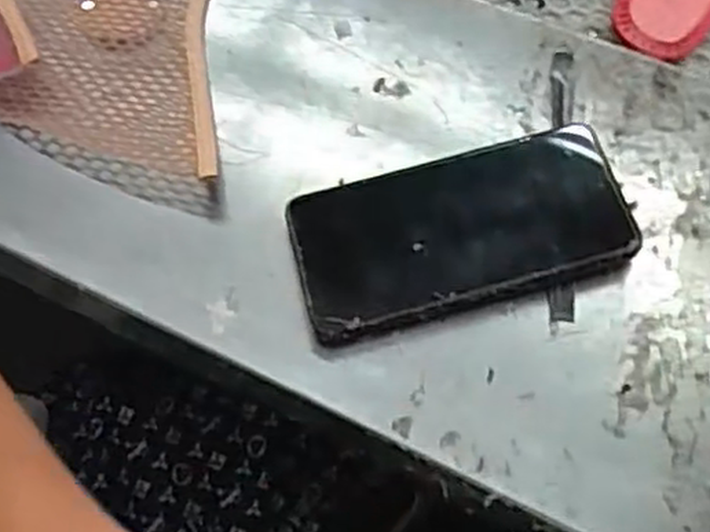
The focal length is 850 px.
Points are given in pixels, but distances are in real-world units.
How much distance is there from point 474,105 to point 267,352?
176mm

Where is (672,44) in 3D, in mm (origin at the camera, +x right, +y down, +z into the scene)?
(191, -134, 495)

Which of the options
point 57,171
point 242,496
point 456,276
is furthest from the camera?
point 242,496

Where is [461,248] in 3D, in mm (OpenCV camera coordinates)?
(53, -10, 420)

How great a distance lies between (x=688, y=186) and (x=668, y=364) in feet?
0.324

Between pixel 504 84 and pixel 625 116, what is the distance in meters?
0.068

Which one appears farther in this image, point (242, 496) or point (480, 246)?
point (242, 496)

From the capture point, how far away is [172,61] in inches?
19.10

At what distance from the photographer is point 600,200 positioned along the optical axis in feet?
1.391

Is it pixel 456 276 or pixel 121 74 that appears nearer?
pixel 456 276

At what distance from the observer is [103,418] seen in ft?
1.749

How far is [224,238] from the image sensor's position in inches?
17.40

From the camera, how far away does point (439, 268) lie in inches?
16.43

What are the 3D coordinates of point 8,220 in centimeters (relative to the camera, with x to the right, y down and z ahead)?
(-18.0, -2.5, 44.7)

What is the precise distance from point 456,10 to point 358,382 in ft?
0.737

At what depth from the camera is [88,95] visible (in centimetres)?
48.1

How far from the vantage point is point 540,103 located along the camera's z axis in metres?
0.461

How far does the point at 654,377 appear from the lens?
0.402 meters

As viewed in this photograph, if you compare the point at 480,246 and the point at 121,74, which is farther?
the point at 121,74

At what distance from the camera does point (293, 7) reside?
1.624 ft

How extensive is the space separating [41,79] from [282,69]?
139 mm

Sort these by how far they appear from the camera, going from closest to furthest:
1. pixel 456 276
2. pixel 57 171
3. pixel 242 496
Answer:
pixel 456 276, pixel 57 171, pixel 242 496

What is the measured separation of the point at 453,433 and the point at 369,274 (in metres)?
0.083
